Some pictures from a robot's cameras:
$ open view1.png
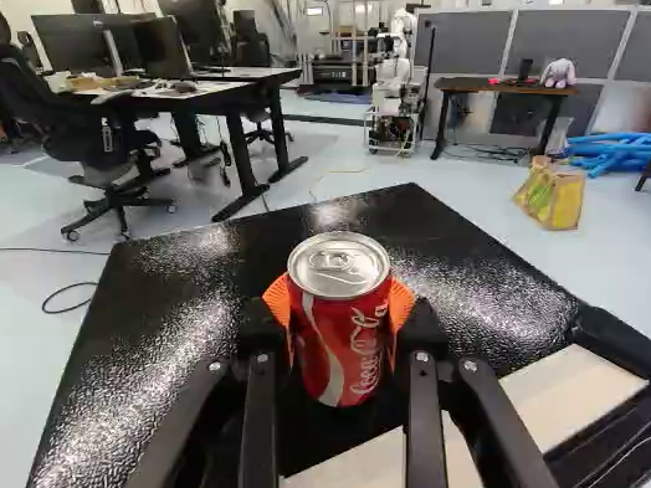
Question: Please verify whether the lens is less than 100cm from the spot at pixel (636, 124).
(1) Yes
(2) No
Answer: (2)

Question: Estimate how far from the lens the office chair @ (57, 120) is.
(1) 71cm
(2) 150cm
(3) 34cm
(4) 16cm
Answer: (2)

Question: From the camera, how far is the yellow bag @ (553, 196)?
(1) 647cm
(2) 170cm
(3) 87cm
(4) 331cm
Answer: (2)

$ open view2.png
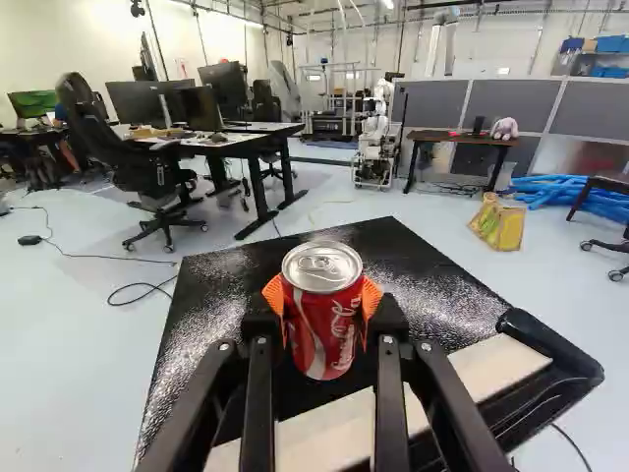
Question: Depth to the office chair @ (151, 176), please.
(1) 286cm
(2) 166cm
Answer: (2)

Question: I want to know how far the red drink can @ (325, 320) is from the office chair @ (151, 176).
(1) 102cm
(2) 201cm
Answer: (2)

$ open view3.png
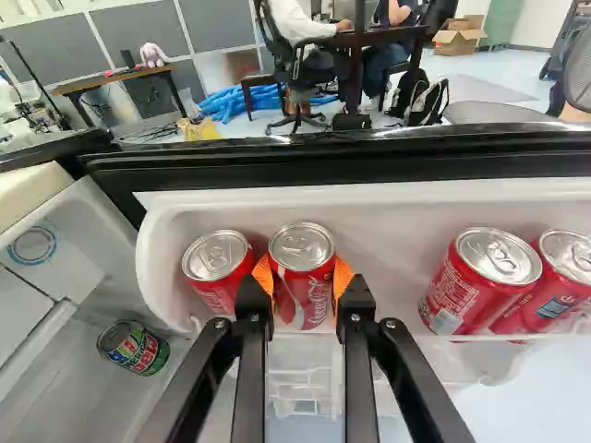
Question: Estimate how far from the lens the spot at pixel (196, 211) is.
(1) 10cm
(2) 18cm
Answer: (2)

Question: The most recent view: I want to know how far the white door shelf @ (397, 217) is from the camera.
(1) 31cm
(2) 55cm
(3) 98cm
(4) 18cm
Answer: (4)

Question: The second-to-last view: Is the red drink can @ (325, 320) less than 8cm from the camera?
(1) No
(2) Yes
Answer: (1)

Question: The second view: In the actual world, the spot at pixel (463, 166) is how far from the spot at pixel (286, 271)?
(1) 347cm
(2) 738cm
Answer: (1)

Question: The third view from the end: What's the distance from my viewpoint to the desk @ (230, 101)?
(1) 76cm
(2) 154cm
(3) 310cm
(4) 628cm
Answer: (2)

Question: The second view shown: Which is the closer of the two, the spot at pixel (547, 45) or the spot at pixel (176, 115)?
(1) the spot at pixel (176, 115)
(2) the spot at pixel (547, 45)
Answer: (1)

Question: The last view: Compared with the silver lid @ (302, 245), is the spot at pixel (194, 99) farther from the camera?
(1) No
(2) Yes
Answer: (2)

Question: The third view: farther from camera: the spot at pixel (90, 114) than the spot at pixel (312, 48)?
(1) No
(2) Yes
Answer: (2)

